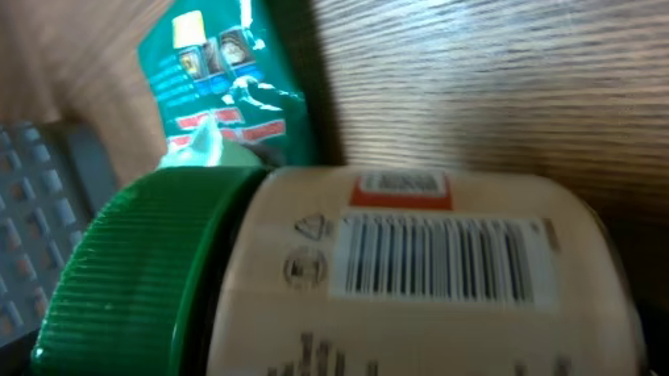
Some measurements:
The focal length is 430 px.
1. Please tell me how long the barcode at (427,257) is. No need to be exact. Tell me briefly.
The longest measurement of the barcode at (427,257) is around 3cm.
